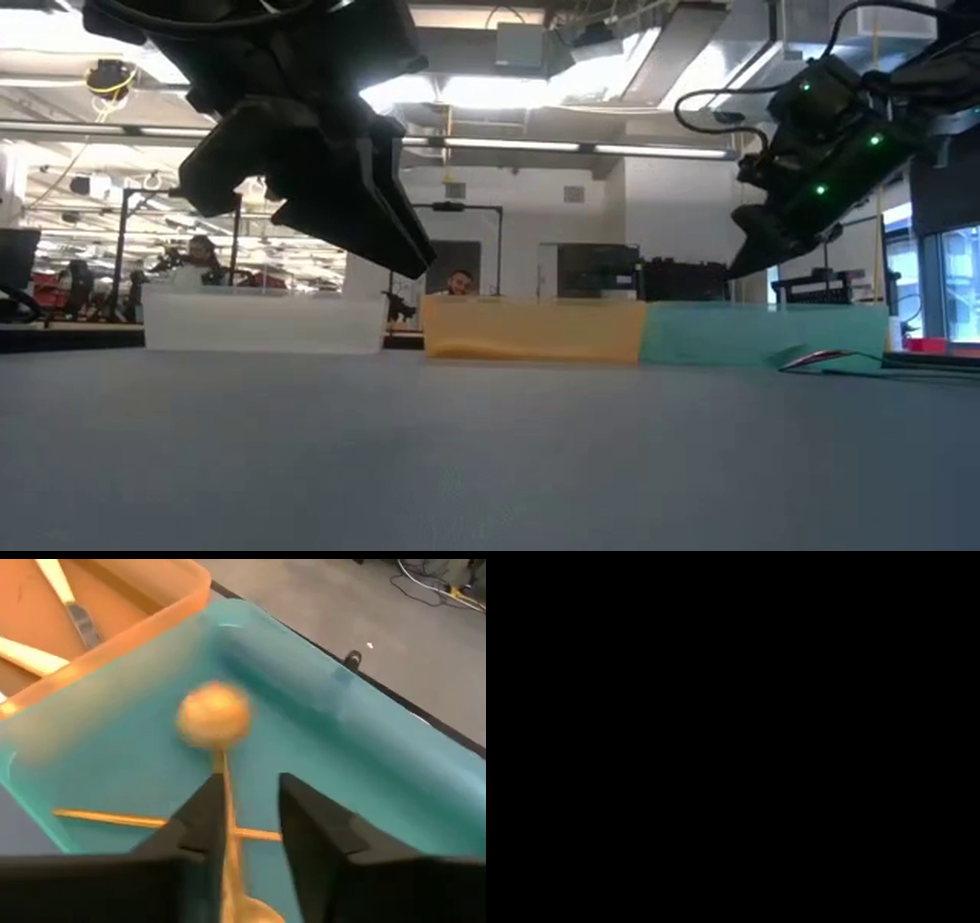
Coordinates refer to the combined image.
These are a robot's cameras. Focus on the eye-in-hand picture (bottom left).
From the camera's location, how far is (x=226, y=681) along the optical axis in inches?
10.41

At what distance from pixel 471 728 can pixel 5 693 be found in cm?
193.1

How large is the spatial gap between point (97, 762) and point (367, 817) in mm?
186

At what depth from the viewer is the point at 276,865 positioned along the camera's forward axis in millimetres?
199

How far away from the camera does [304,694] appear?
0.25m

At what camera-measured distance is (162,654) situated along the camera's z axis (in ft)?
0.70

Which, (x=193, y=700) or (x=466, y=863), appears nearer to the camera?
(x=466, y=863)

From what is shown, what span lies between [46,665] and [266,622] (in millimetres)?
163

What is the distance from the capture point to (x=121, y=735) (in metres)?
0.22

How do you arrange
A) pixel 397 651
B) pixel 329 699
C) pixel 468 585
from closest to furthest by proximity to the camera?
pixel 329 699 → pixel 397 651 → pixel 468 585

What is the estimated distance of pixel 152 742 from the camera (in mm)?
225

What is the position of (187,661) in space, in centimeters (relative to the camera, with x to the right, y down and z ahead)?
(-4.0, -5.8, 23.8)

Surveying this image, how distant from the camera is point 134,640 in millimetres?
194

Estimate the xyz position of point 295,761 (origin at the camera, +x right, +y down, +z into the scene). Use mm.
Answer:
(38, 15, 248)

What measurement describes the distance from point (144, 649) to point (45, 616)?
0.450ft

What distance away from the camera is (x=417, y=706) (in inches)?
65.93
